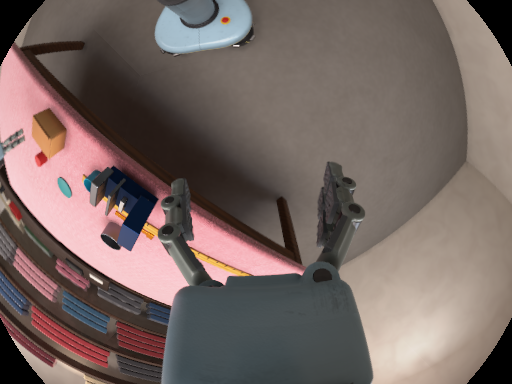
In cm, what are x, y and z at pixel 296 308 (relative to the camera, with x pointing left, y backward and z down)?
(-1.3, -4.4, 3.6)

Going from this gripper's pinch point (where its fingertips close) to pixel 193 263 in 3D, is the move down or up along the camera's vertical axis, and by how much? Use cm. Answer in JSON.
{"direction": "down", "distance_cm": 4.1}

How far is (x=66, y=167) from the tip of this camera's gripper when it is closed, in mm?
800

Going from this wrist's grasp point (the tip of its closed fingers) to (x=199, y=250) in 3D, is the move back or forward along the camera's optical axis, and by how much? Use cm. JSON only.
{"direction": "forward", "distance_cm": 50.6}

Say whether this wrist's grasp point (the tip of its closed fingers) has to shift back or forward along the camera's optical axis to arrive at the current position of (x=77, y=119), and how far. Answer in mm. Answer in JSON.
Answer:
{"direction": "forward", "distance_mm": 161}

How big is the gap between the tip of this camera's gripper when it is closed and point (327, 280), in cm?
10.4

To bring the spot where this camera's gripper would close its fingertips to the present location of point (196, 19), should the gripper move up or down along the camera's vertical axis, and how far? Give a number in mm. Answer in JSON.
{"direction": "up", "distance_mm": 739}

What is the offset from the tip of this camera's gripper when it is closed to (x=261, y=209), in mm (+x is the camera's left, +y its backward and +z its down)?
(-50, -1403, 165)

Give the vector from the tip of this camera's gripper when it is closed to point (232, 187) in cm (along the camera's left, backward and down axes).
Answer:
(19.2, -124.9, -3.0)

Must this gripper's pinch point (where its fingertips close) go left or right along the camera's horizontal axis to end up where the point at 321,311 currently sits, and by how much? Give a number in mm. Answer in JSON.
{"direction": "right", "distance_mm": 21}

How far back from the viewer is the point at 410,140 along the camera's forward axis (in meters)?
1.13

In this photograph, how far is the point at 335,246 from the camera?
0.221 feet

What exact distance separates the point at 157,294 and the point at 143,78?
164.0 centimetres

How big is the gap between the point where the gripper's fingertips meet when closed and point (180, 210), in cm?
6.6

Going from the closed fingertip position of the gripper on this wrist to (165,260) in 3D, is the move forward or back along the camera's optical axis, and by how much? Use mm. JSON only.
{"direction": "forward", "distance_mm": 566}

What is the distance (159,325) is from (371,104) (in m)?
3.90

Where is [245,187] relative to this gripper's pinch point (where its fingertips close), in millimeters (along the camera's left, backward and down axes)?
(85, -1253, -30)

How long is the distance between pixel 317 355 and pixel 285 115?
1.18 m

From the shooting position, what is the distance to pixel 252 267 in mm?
741

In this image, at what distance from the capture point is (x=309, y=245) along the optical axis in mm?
1935
